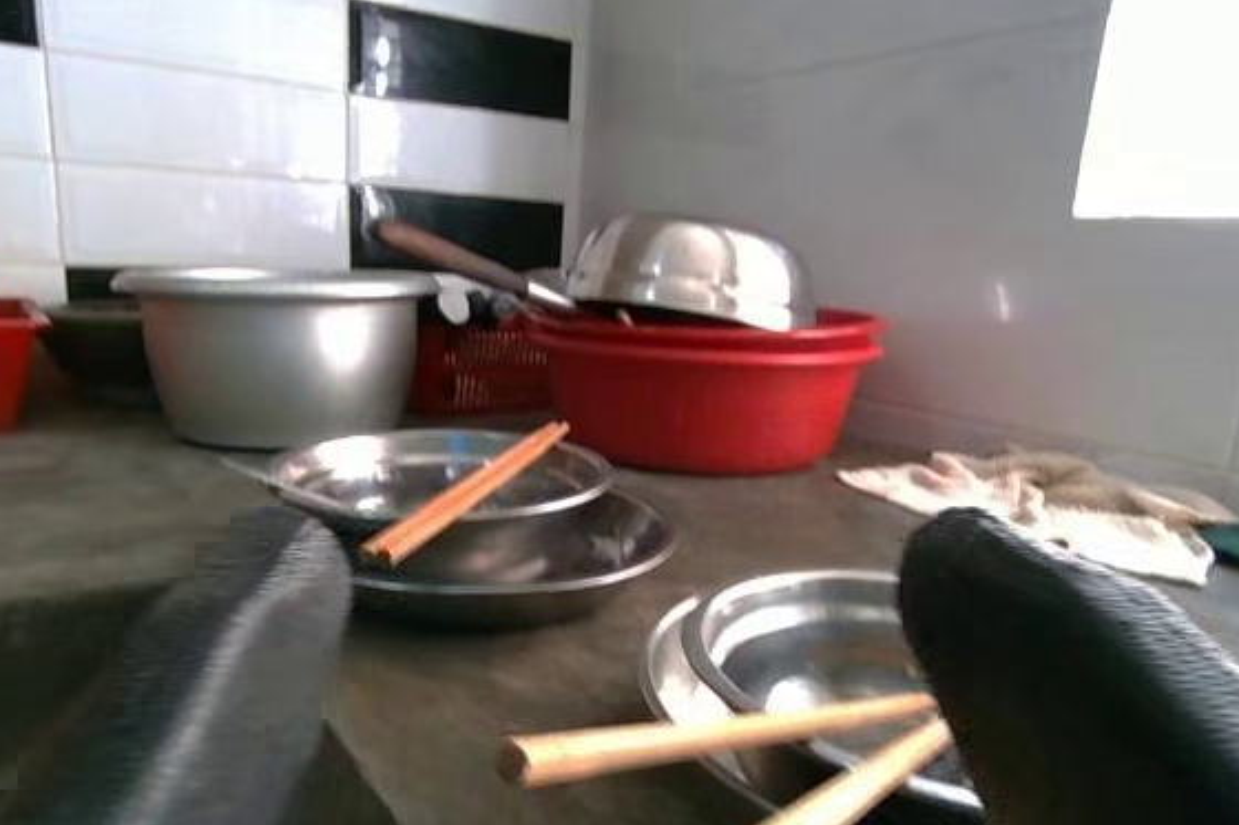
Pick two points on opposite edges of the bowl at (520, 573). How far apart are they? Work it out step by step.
Real span ≈ 13.9 cm
Edges: (373, 612), (673, 534)
Span in pixels = √((673 − 373)² + (612 − 534)²) = 310 px
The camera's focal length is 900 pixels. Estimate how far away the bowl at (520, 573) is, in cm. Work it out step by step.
Depth = focal length × real span ÷ span in pixels = 900 × 13.9 ÷ 310 = 40.4 cm
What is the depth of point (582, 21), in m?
1.070
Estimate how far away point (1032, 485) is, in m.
0.618
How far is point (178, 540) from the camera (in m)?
0.457
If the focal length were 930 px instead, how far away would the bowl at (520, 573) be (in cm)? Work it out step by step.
Depth = focal length × real span ÷ span in pixels = 930 × 13.9 ÷ 310 = 41.7 cm
